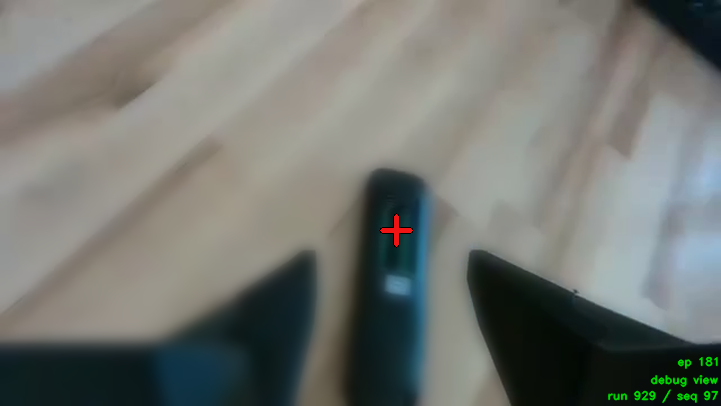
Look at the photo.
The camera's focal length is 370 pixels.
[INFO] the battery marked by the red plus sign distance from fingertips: 4 inches
